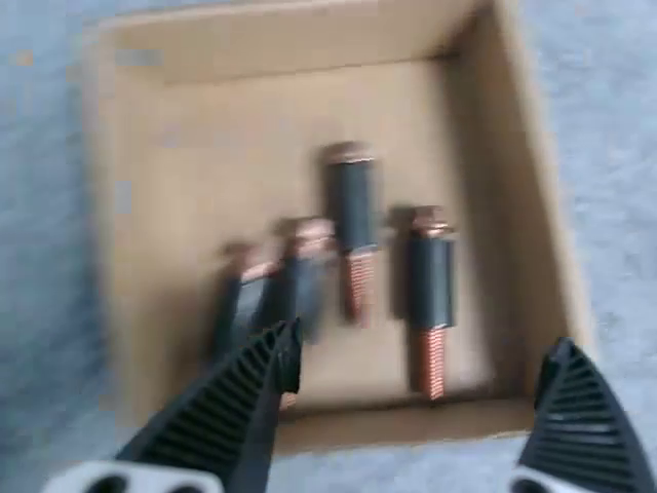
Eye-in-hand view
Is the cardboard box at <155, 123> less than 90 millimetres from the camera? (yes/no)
no
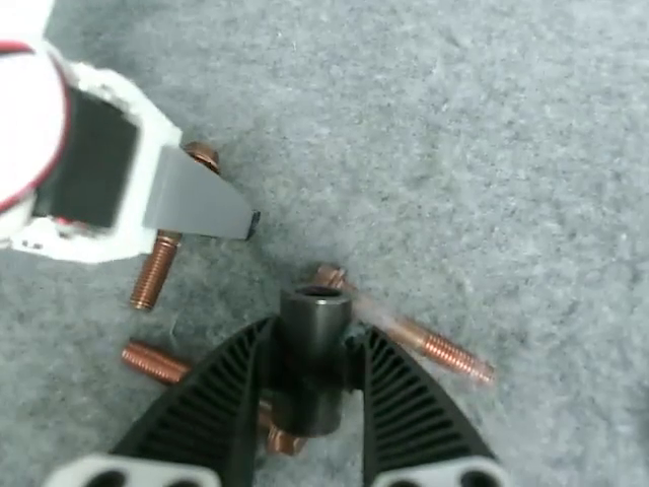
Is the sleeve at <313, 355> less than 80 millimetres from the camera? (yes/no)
no
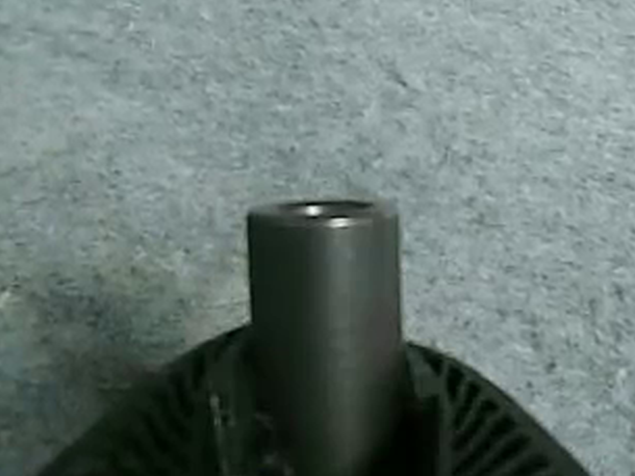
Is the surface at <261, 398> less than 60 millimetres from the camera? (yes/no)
no
